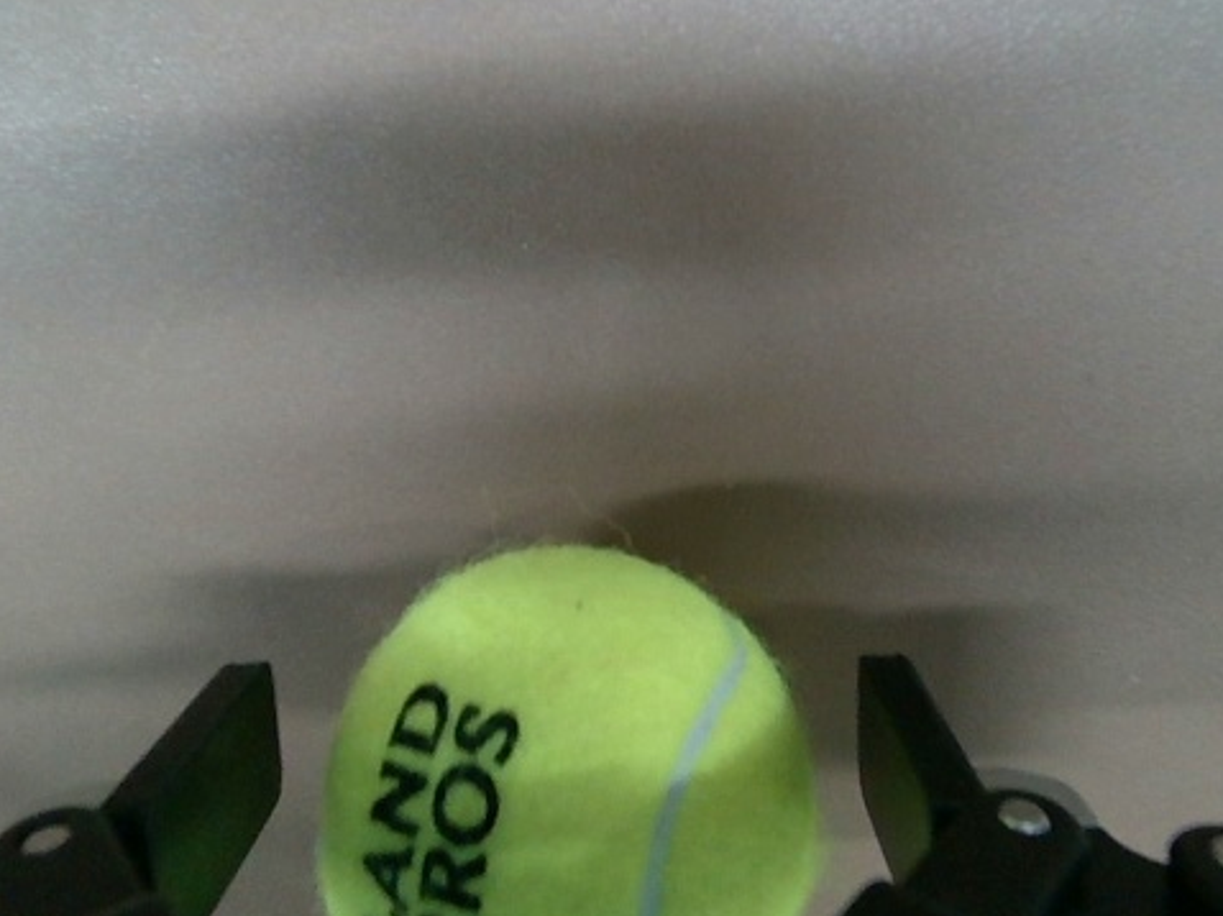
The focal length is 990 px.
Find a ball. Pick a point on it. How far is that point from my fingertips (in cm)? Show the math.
Where the fingertips would meet: pixel (570, 684), depth ≈ 16.4 cm
Ball: pixel (569, 743), depth ≈ 11.4 cm
Forward = object depth − fingertip depth = 11.4 − 16.4 = -5.0 cm
Right of the fingertips ≈ 0.3 cm
Down from the fingertips ≈ -1.1 cm
Total distance = √(forward² + right² + down²) = √((-5.0)² + 0.3² + (-1.1)²) = 5.1 cm
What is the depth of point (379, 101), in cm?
14.7
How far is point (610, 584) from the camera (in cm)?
12.5
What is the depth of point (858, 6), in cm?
13.3
